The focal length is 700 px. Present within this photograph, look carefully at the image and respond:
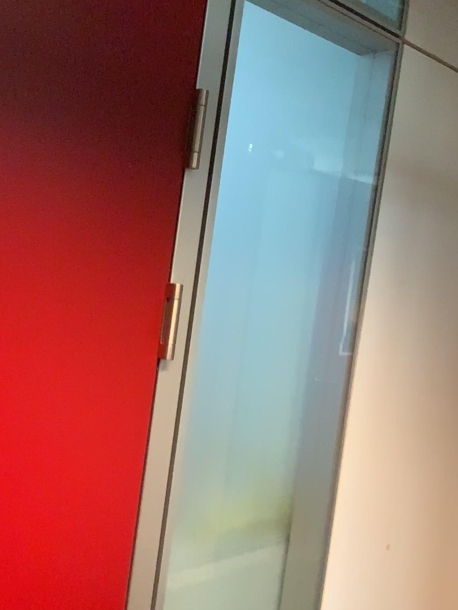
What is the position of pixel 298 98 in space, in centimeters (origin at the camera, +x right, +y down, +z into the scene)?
(14, -42, 140)

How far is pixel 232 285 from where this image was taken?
1.32 metres

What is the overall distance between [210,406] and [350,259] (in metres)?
0.43

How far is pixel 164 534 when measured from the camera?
117cm

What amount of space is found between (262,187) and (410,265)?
42 centimetres

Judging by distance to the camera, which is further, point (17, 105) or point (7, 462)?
point (7, 462)

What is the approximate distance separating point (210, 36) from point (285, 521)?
3.41 ft

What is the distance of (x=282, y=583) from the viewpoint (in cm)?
158

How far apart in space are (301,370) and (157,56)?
79cm

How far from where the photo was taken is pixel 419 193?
1.56 m

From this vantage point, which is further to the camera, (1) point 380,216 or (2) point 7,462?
(1) point 380,216

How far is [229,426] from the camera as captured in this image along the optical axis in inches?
54.8

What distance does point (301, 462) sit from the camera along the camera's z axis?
1.55 metres

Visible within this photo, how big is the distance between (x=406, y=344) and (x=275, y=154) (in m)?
0.55

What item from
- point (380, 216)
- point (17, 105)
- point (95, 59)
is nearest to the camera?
point (17, 105)

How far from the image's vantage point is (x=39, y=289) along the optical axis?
934 mm

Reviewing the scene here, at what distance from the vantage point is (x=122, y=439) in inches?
42.5

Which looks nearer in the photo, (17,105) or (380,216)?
(17,105)

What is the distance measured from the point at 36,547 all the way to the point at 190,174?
0.60 meters

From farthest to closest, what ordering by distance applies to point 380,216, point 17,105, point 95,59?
point 380,216 > point 95,59 > point 17,105

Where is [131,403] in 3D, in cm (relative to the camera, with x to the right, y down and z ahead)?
(-15, 15, 108)

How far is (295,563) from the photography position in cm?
154

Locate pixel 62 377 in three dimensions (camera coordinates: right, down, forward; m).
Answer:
(-0.24, 0.10, 0.98)
